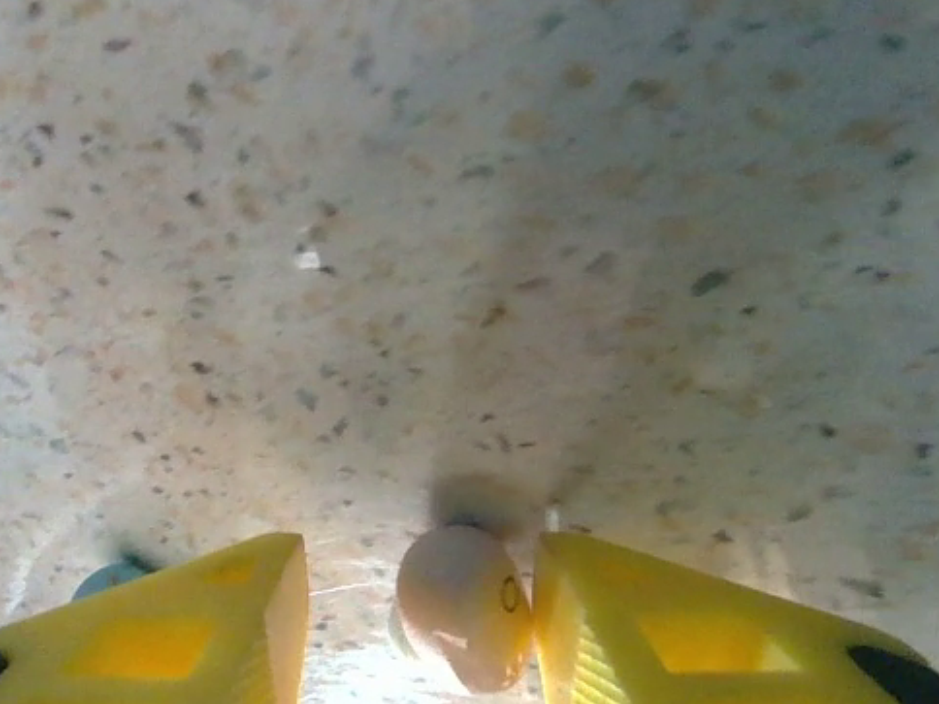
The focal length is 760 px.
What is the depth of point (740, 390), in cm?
7.2
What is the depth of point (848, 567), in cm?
8.1
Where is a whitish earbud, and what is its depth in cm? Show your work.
Position in the image: (466, 608)
Edges: (463, 526), (463, 685)
Apparent size = 685 - 526 = 159 px
Physical size ≈ 1.7 cm
Distance = focal length · physical size / apparent size = 760 · 1.7 / 159 = 8.1 cm
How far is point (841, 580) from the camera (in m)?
0.083
